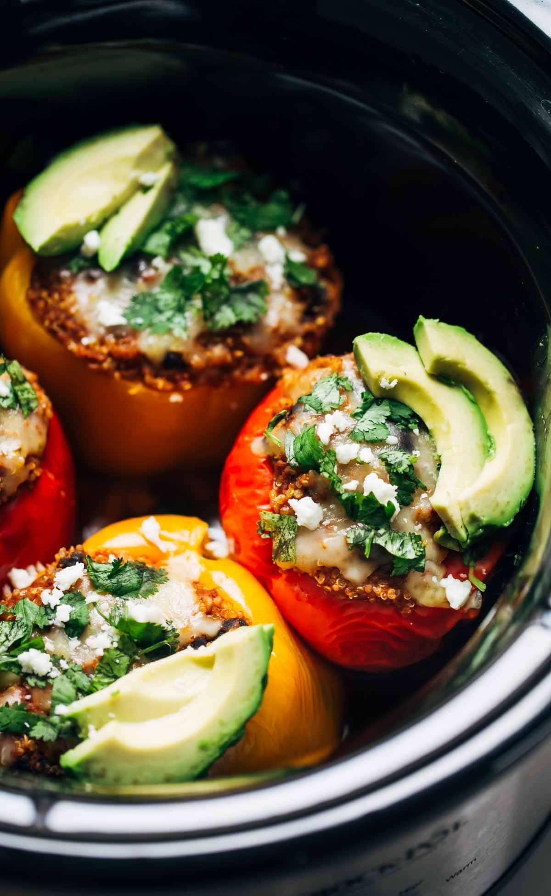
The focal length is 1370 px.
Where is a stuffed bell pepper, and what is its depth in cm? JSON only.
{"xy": [382, 493], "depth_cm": 36.2}
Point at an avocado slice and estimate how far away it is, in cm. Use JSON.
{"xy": [497, 416], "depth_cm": 37.0}
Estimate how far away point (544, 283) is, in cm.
37.6
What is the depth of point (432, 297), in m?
0.437
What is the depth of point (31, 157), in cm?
43.9
